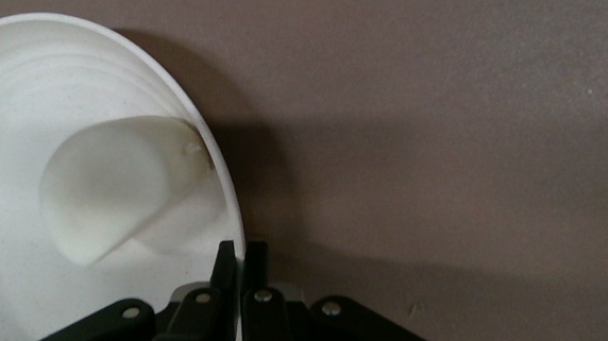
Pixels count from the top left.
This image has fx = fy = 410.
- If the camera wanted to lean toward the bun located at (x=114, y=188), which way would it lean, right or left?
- left
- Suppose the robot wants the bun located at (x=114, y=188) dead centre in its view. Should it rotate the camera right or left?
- left
